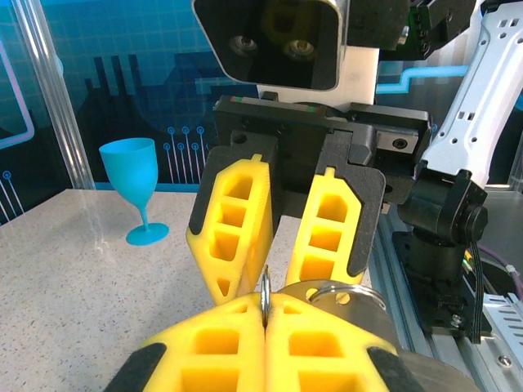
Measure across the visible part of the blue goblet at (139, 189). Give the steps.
Real span ≈ 18.3 cm
Edges: (124, 139), (156, 242)
Apparent span = √((156 - 124)² + (242 - 139)²) = 108 px
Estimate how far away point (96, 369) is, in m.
0.329
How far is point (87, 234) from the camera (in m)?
0.586
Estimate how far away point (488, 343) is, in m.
0.328
